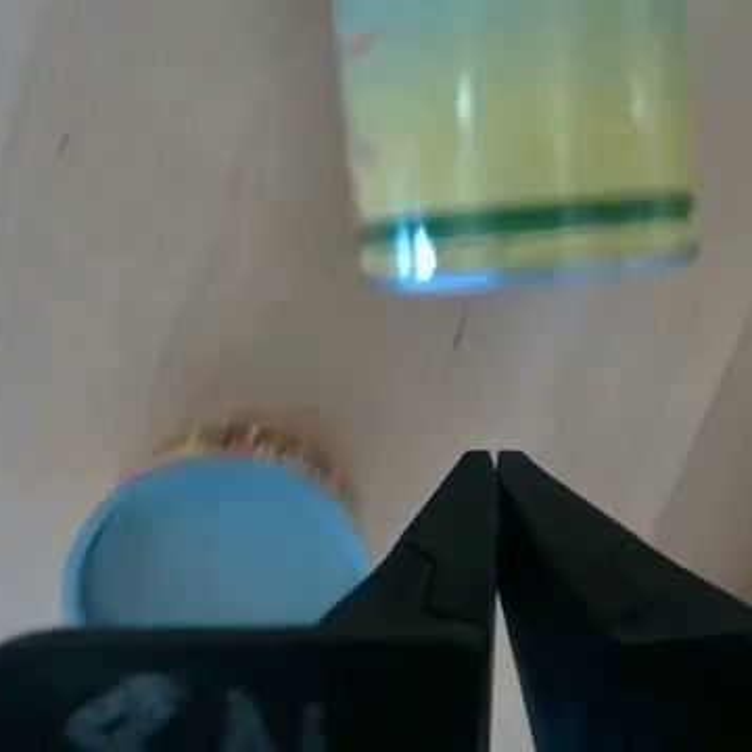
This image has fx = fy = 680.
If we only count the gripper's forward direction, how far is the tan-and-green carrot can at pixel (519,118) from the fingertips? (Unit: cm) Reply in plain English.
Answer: The axial distance from the jaws to the tan-and-green carrot can at pixel (519,118) is 1.6 centimetres.
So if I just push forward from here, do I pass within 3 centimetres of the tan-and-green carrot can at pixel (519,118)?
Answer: no
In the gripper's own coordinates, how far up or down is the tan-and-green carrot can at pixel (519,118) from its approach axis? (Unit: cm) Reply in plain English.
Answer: For the arm to point straight at the tan-and-green carrot can at pixel (519,118), its up/down shift in gripper coordinates is 5.6 centimetres up.
